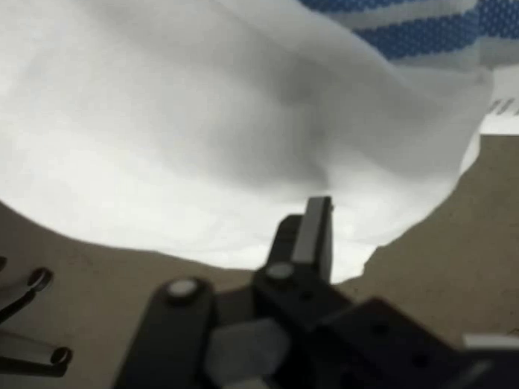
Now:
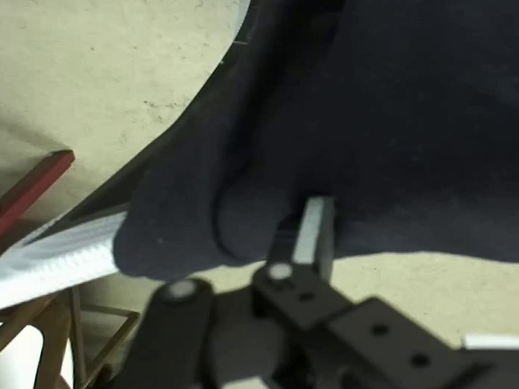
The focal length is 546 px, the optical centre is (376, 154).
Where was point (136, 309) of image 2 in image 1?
[2, 253]
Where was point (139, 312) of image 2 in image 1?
[6, 258]
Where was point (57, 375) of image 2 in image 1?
out of view
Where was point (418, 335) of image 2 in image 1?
on the gripper
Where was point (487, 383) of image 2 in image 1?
on the gripper
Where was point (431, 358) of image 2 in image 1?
on the gripper
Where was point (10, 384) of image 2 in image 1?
out of view
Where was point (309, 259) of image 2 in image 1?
on the gripper
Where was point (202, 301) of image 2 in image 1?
on the gripper
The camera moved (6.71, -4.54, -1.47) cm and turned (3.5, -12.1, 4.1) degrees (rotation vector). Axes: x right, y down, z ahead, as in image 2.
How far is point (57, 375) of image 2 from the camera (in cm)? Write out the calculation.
In image 1: out of view, so can't triangulate
Estimated depth ≈ 115.5 cm
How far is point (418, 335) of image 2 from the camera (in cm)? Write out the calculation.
In image 1: it moves with the camera, so can't triangulate
Estimated depth ≈ 8.9 cm
